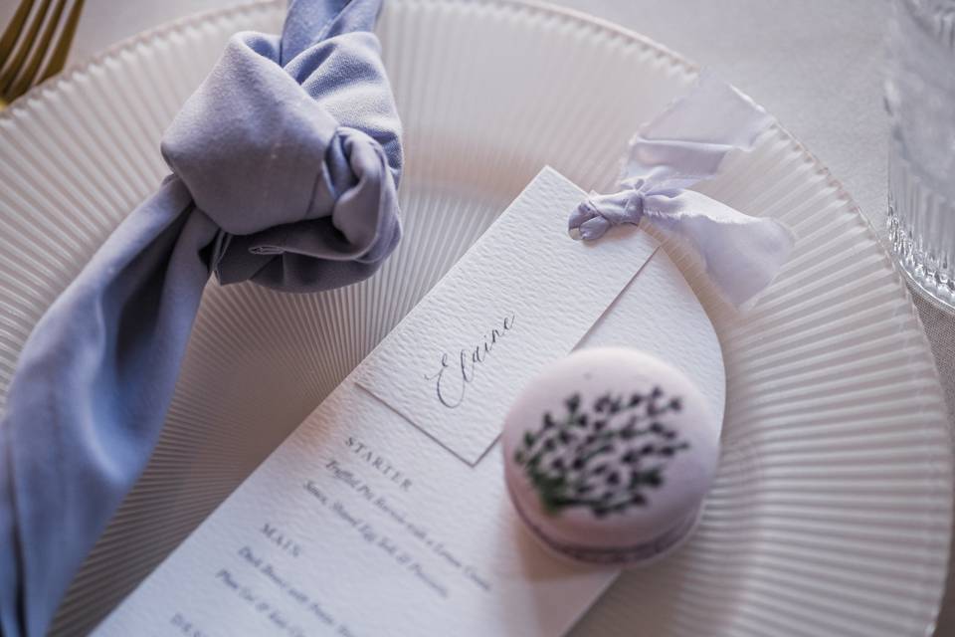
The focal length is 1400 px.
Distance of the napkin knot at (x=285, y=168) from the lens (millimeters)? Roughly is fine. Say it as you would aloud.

Three hundred fifteen millimetres

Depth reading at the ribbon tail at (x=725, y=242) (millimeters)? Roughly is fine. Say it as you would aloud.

Three hundred forty-two millimetres

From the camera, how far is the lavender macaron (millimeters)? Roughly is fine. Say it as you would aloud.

Two hundred ninety-four millimetres

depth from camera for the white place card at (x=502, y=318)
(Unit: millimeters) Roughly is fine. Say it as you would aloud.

Three hundred forty-one millimetres

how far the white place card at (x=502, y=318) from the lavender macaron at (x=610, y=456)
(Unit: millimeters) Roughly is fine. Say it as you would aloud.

Fifty-nine millimetres

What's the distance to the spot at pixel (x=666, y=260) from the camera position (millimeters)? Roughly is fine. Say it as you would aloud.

Three hundred forty-seven millimetres

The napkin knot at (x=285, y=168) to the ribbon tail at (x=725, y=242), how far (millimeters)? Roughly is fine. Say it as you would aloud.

One hundred eight millimetres

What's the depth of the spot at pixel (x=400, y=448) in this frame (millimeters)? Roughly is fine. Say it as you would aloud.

Three hundred twenty-seven millimetres

